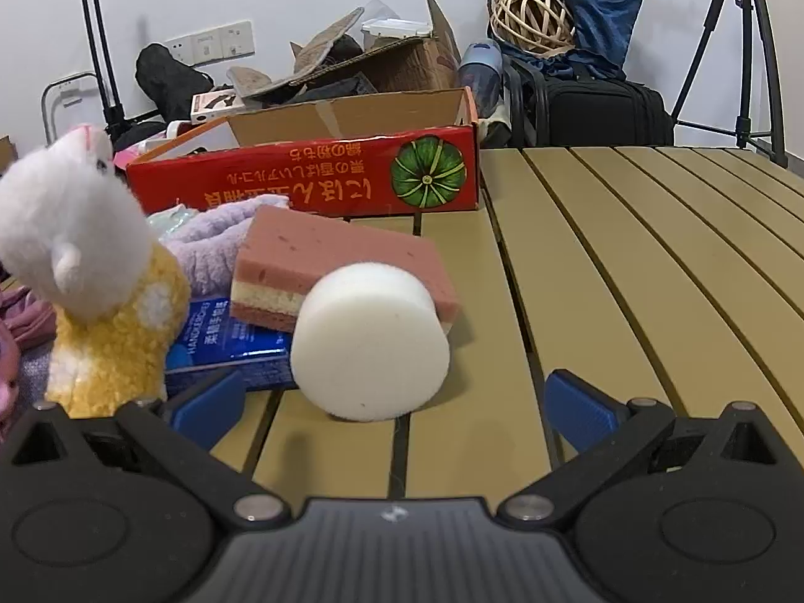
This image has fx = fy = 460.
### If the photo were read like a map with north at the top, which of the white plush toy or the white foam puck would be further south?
The white foam puck

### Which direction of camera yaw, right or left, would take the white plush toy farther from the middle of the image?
Right

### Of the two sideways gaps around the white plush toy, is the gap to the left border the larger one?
No

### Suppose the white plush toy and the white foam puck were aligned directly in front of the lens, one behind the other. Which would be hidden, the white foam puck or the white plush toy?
The white foam puck

